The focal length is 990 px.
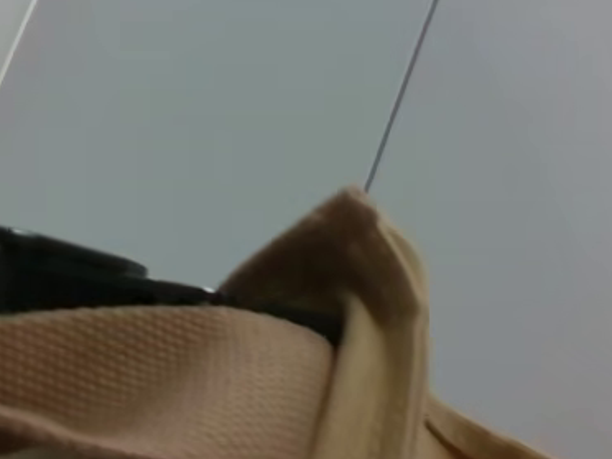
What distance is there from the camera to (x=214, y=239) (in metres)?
0.709

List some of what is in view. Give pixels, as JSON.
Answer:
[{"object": "strap", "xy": [106, 372]}]

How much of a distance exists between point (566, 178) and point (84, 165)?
0.397m

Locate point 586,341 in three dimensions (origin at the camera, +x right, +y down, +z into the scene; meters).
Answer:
(0.149, 0.060, 0.551)

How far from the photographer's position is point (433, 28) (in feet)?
2.156

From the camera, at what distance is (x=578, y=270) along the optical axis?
1.849 feet

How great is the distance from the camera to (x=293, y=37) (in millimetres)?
717

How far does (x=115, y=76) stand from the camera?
81.3 centimetres

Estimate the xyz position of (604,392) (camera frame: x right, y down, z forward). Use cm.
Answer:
(15.5, 8.5, 53.9)

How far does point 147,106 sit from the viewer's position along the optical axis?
0.782 meters

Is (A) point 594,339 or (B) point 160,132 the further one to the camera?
(B) point 160,132

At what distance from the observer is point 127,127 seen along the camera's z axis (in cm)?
78.8

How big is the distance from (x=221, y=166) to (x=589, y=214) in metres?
0.270

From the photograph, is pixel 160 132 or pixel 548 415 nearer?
pixel 548 415

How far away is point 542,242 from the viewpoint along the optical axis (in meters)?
0.578

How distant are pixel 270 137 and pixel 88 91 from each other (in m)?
0.206

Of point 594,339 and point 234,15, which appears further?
point 234,15

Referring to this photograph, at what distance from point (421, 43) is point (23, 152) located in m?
0.375
